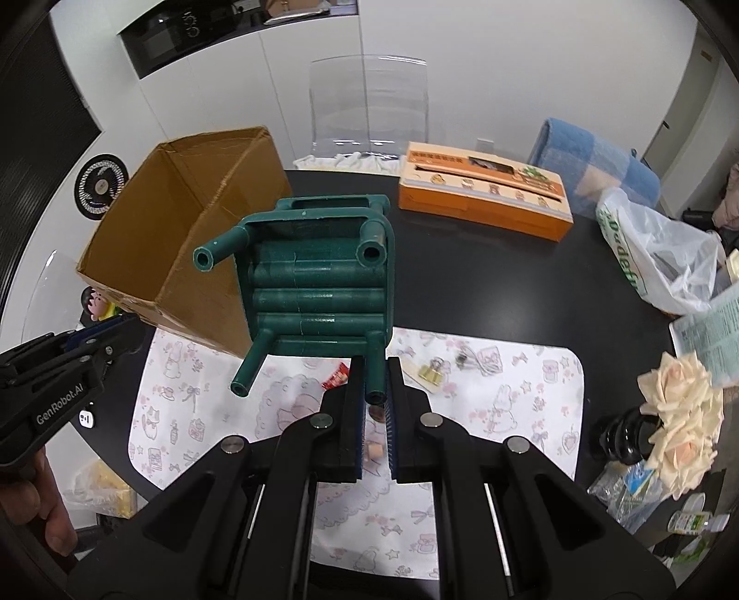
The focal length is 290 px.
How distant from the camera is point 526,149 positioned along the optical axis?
3.658 ft

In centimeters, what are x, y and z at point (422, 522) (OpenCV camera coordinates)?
(7.4, 33.0, 30.5)

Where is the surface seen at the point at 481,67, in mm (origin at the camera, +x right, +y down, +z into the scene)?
(444, -903, 807)

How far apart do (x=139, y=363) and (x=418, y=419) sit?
610 mm

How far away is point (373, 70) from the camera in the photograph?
2.975 ft

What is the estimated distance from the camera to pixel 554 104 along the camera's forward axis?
2.760ft

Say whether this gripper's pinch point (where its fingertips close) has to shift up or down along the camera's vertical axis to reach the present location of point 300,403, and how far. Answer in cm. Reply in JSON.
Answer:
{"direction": "down", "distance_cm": 12.8}

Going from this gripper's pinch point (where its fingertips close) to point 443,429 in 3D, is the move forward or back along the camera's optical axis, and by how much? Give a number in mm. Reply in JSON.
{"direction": "back", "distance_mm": 57}

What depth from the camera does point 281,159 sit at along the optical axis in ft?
4.747

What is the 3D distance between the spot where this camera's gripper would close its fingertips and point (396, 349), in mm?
300

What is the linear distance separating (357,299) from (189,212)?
23.71 inches

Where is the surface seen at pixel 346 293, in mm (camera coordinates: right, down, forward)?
(-10, 0, 115)

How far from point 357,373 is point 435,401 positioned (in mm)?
323

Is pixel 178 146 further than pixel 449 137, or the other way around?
pixel 449 137

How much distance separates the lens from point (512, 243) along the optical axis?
495mm

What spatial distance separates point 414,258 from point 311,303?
0.393 m

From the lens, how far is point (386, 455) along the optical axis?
1.169 feet

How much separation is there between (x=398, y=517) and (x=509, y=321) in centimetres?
35.2

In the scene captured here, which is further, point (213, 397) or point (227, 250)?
point (213, 397)

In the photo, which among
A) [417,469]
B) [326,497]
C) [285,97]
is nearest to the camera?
[417,469]

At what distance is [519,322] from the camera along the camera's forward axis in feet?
1.401

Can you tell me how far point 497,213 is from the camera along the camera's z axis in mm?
480

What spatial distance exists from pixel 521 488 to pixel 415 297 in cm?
41.4

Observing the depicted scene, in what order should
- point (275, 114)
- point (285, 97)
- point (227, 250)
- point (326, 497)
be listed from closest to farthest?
point (227, 250) < point (326, 497) < point (285, 97) < point (275, 114)

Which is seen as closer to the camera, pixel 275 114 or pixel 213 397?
pixel 213 397

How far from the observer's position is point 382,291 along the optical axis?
4.53 inches

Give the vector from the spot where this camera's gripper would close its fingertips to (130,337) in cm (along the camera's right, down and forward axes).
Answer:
(-15.8, -0.7, 0.6)
